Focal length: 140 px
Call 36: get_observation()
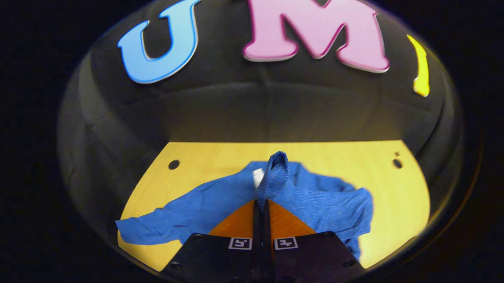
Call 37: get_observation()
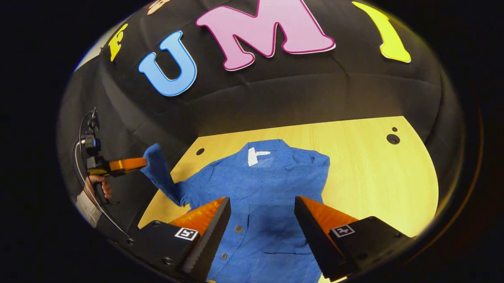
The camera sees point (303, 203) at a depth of 11.5 centimeters.
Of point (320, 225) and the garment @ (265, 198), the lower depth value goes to point (320, 225).
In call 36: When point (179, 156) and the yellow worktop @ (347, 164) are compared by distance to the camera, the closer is the yellow worktop @ (347, 164).
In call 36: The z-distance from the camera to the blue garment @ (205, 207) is 32.3 centimeters.
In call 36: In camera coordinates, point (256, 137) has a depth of 48.8 centimeters.
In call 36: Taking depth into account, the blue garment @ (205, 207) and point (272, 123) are 34.7 centimeters apart.
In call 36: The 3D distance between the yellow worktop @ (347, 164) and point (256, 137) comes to 33.6 centimeters.
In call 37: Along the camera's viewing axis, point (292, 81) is 38.9 centimeters out.
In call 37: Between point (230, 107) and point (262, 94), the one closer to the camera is point (262, 94).
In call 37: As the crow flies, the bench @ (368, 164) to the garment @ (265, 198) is 31.7 centimeters.
